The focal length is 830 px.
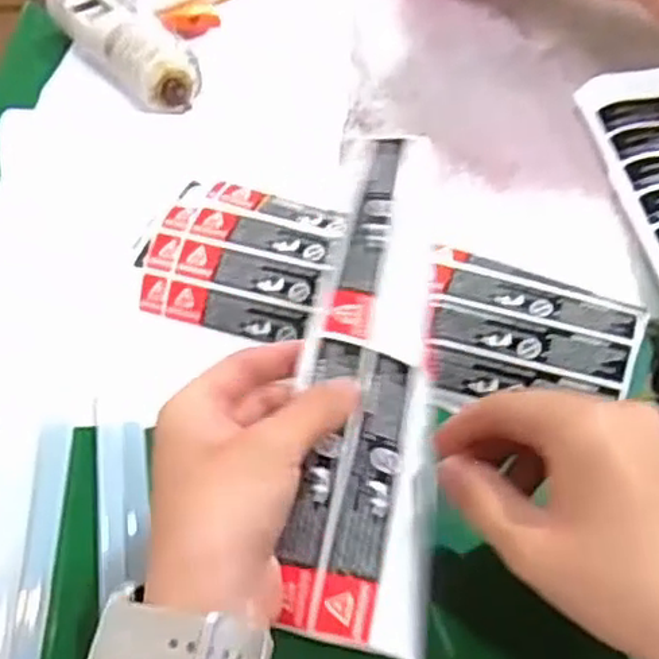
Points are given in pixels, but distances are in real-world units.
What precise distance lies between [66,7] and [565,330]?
45.4cm

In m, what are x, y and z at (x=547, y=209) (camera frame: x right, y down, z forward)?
(0.127, -0.068, 0.484)

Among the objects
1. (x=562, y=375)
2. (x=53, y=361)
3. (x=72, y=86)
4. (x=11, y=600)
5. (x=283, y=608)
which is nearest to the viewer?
(x=283, y=608)

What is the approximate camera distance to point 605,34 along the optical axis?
0.617 meters

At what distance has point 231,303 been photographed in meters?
0.447

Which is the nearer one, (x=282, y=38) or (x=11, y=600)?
(x=11, y=600)

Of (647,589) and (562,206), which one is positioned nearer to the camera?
(647,589)

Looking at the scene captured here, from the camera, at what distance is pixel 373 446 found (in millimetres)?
335

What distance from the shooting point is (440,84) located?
57.8 cm

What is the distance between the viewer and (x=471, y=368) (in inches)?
15.96

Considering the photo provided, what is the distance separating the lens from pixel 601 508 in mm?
264

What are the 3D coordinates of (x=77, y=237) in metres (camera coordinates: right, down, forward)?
(-0.149, -0.053, 0.509)

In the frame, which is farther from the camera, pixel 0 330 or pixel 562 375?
pixel 0 330

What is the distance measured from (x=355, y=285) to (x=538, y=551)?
0.148 meters

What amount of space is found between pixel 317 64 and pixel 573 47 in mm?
185

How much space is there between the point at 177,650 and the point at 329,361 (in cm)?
13.2

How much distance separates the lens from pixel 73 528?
1.263ft

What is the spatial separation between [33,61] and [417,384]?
0.457 m

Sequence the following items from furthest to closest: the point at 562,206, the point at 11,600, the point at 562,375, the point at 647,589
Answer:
the point at 562,206 > the point at 562,375 > the point at 11,600 > the point at 647,589

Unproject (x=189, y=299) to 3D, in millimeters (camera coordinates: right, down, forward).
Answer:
(-75, -15, 454)

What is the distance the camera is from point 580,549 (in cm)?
26.6

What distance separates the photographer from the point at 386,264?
0.378 metres

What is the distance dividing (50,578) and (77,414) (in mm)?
88
